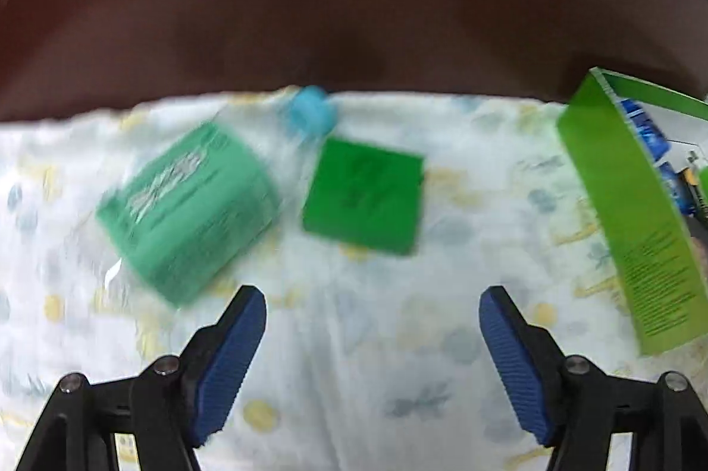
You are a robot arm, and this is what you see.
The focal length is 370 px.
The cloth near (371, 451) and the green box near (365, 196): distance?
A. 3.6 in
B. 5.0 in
B. 5.0 in
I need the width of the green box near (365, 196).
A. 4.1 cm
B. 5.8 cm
B. 5.8 cm
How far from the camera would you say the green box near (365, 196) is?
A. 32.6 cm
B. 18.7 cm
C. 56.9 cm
B. 18.7 cm
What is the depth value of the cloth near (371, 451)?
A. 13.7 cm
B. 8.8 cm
A. 13.7 cm
